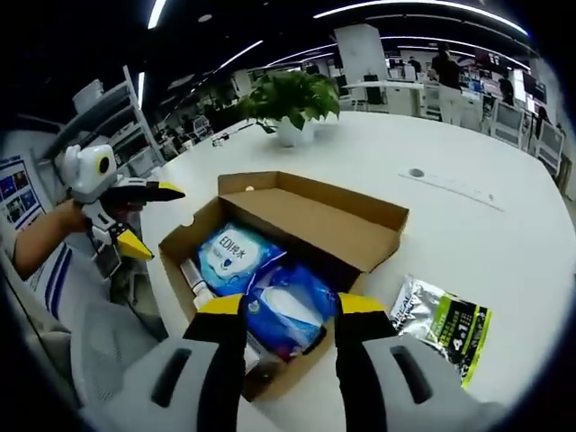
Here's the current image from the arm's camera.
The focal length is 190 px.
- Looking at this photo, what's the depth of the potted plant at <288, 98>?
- 51.9 centimetres
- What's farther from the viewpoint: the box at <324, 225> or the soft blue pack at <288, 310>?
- the box
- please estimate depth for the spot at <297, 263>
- 22.5 centimetres
